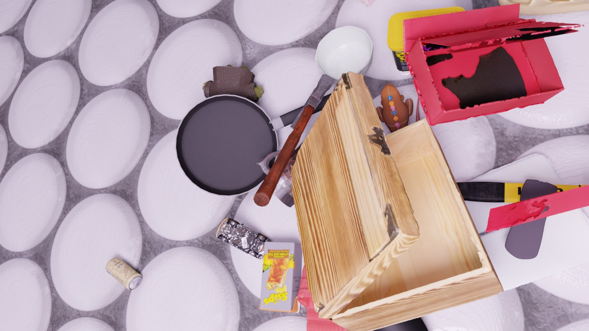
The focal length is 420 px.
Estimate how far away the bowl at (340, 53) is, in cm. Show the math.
Edge pixels: (315, 52), (372, 52)
Physical span ≈ 11.5 cm
Apparent span = 372 - 315 = 57 px
Depth = focal length * physical span / apparent span = 420 * 11.5 / 57 = 84.7 cm
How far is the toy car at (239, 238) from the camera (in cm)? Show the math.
Edge pixels: (217, 229), (264, 253)
Physical span ≈ 10.5 cm
Apparent span = sqrt((264 - 217)^2 + (253 - 229)^2) = 53 px
Depth = focal length * physical span / apparent span = 420 * 10.5 / 53 = 83.2 cm
